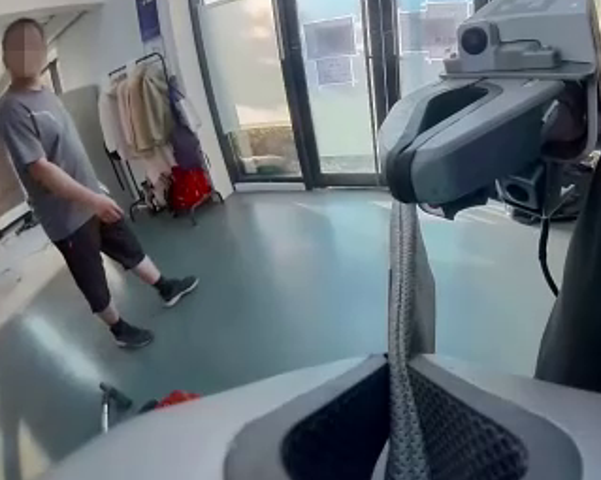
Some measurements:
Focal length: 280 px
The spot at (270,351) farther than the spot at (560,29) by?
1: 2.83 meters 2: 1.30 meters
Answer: 2
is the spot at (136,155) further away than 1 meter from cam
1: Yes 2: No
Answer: 1
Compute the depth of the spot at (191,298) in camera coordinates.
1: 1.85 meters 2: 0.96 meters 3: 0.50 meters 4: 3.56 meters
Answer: 1
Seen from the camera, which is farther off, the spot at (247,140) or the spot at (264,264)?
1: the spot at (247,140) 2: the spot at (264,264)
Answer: 1
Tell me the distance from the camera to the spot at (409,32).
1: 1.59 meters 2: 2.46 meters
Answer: 1
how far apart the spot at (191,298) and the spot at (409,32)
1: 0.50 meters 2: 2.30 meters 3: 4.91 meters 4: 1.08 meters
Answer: 2
